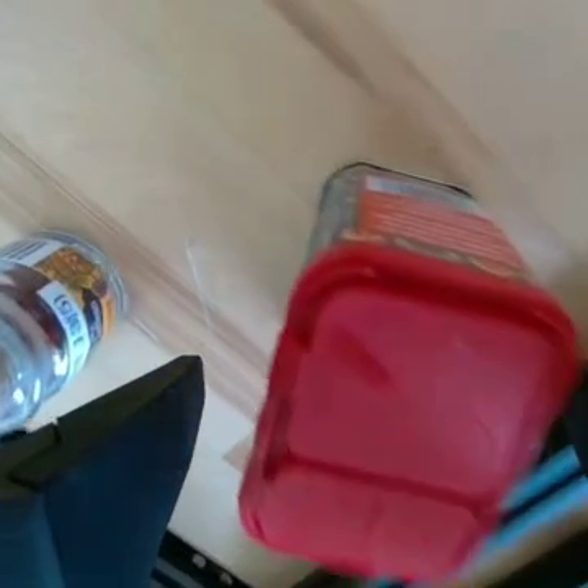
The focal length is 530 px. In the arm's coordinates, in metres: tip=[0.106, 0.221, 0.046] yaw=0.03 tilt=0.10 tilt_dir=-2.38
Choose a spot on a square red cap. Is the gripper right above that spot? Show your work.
Square red cap: at (412, 410)
Where the gripper would land: (388, 380)
Error right in the image ≈ 0.003 m
Error up in the image ≈ 0.007 m (measured in the arm's xy plane; from this camera angle, the point appears below the landing spot)
Image right, in the arm's axes = (cos(yaw), sin(yaw)) = (cos(0.03), sin(0.03)) = (1.000, 0.030)
Image up, in the arm's axes = (-sin(yaw), cos(yaw)) = (-0.030, 1.000)
Move = error right * image right + error up * image up = 0.003 * (1.000, 0.030) + 0.007 * (-0.030, 1.000) = (0.003, 0.007) m
Goal = tip + move = (0.106, 0.221) + (0.003, 0.007) = (0.109, 0.228) m
Length of the move = sqrt(0.003^2 + 0.007^2) = 0.008 m
Lined up (within 0.02 m)? 0.008 < 0.02, so yes
